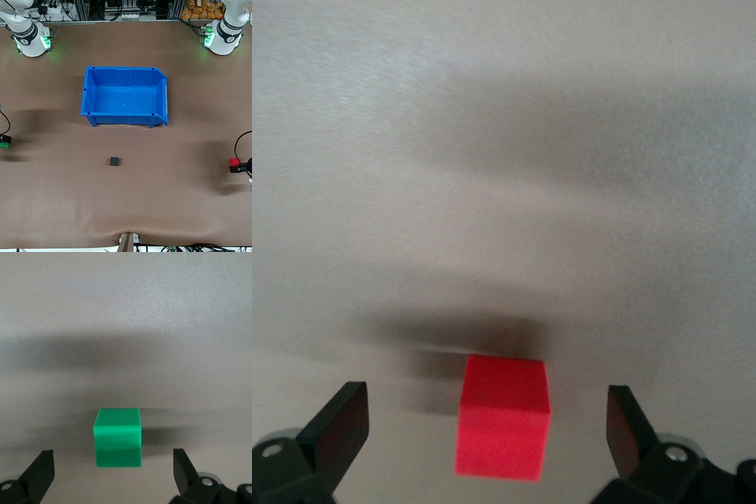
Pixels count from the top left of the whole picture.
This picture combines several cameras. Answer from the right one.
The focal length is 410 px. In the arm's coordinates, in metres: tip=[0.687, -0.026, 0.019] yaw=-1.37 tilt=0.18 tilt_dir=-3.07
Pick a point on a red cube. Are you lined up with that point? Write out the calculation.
Red cube: at (505, 429)
Going straight down, the gripper lands at: (487, 410)
Offset right in the picture ≈ 0.008 m
Offset up in the picture ≈ 0.001 m
Picture right, in the arm's axes = (cos(yaw), sin(yaw)) = (cos(-1.37), sin(-1.37)) = (0.199, -0.980)
Picture up, in the arm's axes = (-sin(yaw), cos(yaw)) = (0.980, 0.199)
Move = offset right · picture right + offset up · picture up = 0.008 · (0.199, -0.980) + 0.001 · (0.980, 0.199) = (0.003, -0.008) m
New position = tip + move = (0.687, -0.026) + (0.003, -0.008) = (0.690, -0.034) m
Distance to move = √(0.003² + (-0.008)²) = 0.009 m
Lined up (within 0.02 m)? 0.009 < 0.02, so yes
